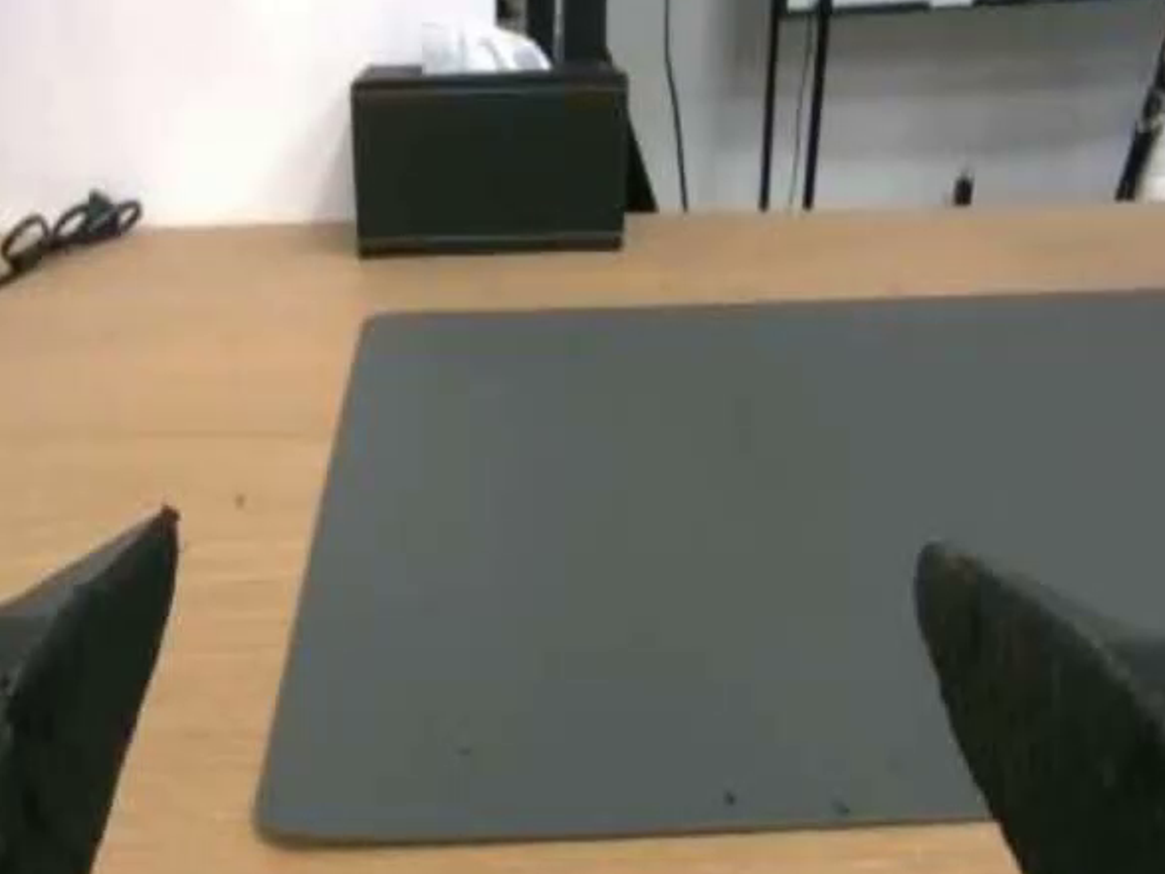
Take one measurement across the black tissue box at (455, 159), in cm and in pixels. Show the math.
Physical span ≈ 19.8 cm
Opposite edges: (354, 161), (625, 157)
Span in pixels = √((625 - 354)² + (161 - 157)²) = 271 px
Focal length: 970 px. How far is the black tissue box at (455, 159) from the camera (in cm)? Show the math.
Depth = focal length · physical span / span in pixels = 970 · 19.8 / 271 = 70.9 cm
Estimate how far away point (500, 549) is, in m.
0.36
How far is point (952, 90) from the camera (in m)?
3.01
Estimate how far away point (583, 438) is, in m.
0.44
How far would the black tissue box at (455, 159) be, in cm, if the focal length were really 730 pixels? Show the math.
Depth = focal length · physical span / span in pixels = 730 · 19.8 / 271 = 53.3 cm
